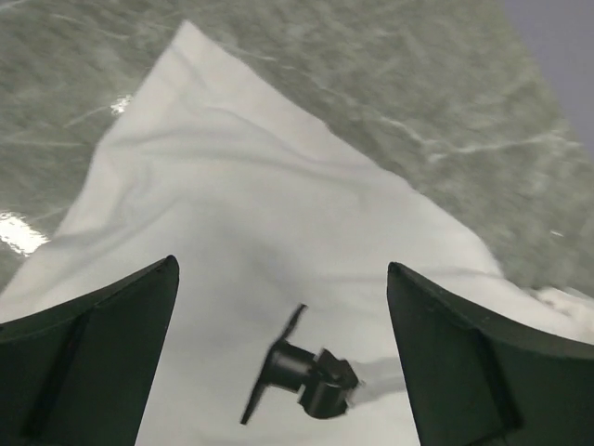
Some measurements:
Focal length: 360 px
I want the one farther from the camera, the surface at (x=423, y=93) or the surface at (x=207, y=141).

The surface at (x=423, y=93) is further.

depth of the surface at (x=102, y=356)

The depth is 93 millimetres.

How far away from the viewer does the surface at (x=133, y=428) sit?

The camera is 111 millimetres from the surface at (x=133, y=428).

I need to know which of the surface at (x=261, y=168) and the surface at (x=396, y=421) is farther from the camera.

The more distant is the surface at (x=396, y=421).

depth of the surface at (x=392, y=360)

About 353 millimetres.

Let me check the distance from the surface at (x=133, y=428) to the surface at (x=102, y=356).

About 34 millimetres, straight-line.

